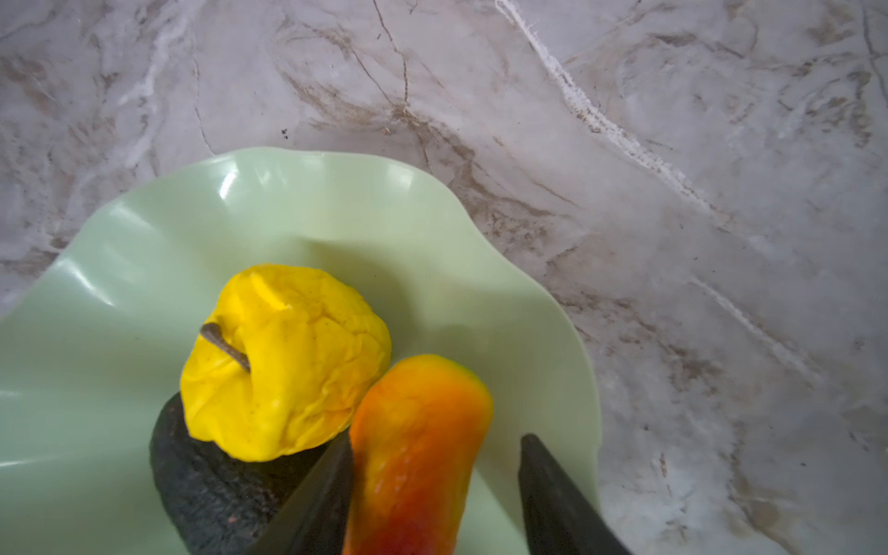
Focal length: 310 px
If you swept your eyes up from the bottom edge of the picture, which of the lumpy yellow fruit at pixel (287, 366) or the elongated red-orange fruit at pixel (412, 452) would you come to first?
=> The elongated red-orange fruit
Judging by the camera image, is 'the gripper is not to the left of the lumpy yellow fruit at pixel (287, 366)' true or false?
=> True
